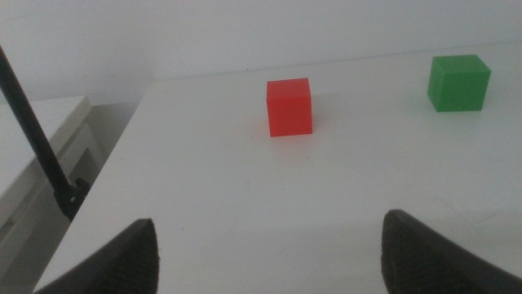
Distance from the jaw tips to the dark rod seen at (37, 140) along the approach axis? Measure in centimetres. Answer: approximately 30.0 centimetres
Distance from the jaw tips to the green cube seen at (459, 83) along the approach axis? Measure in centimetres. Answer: approximately 33.0 centimetres
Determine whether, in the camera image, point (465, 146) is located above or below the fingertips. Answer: above
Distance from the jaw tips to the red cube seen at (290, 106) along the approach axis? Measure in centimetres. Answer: approximately 31.5 centimetres
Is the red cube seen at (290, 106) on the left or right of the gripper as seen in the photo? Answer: right
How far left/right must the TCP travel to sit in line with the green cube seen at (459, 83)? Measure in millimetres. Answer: right 228 millimetres
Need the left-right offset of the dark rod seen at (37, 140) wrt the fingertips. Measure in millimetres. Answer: left 260 millimetres
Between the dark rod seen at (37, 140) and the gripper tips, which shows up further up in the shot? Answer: the dark rod seen at (37, 140)
